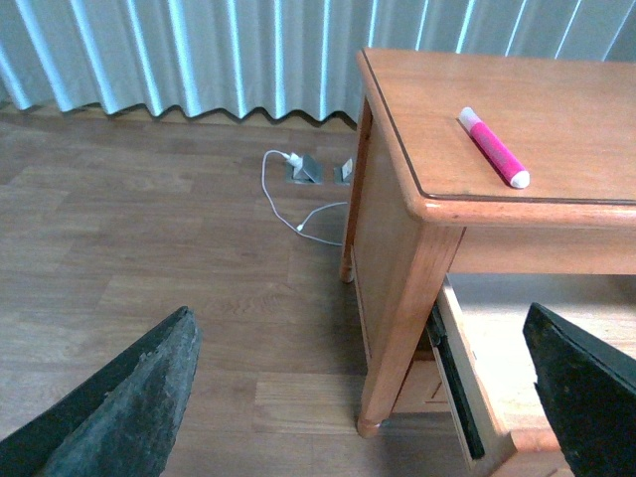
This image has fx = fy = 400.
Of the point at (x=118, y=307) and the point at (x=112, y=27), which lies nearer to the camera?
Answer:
The point at (x=118, y=307)
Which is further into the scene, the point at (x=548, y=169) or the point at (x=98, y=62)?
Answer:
The point at (x=98, y=62)
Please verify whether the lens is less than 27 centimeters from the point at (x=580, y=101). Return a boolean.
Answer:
False
